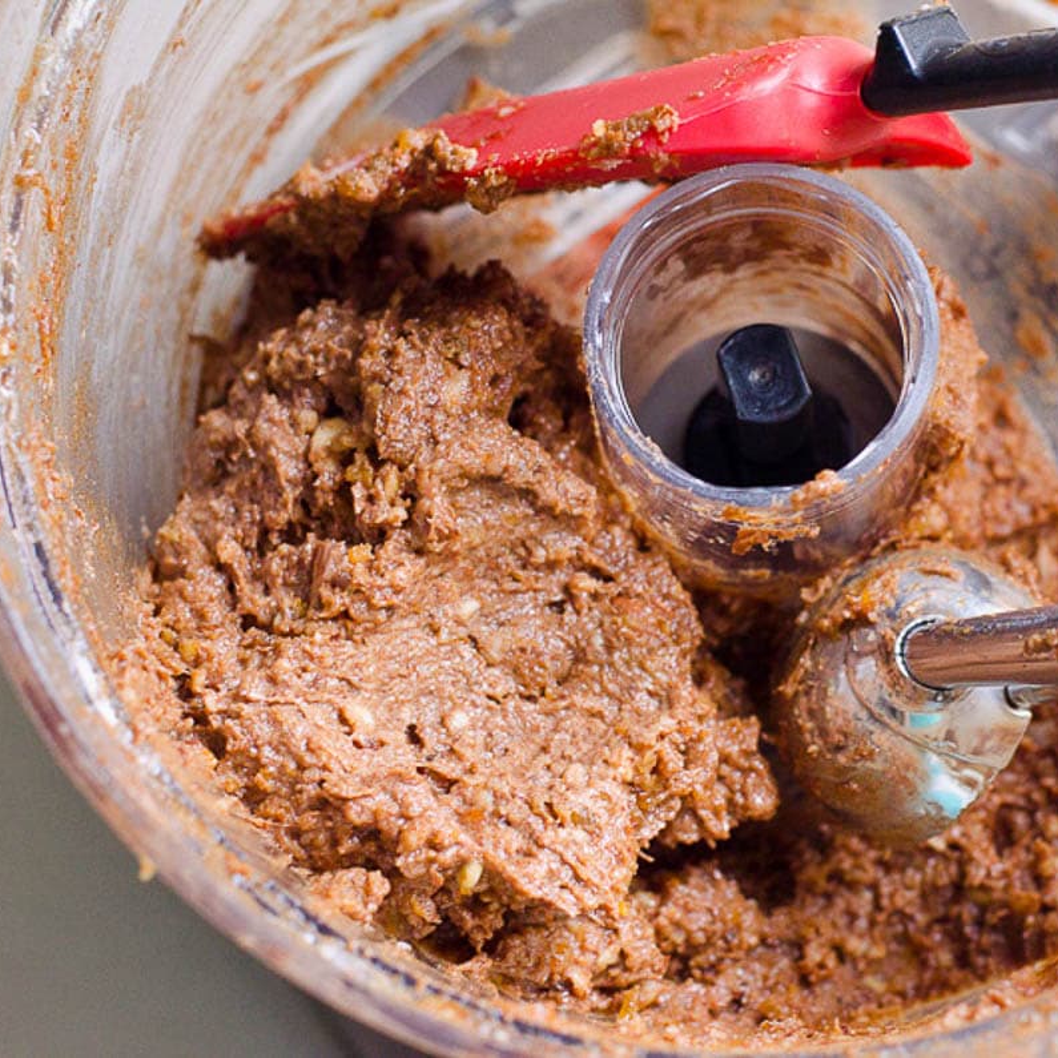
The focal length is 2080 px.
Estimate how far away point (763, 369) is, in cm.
28.9
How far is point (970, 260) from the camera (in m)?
0.33
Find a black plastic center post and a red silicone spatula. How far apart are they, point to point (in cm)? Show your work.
Black plastic center post: at (765, 418), depth ≈ 28.7 cm
Red silicone spatula: at (650, 145), depth ≈ 26.9 cm
Gap in the image plane ≈ 3.7 cm
Depth gap = 28.7 - 26.9 = 1.8 cm
Total distance = √(gap in the image plane² + depth gap²) = √(3.7² + 1.8²) = 4.1 cm
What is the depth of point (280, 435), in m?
0.27
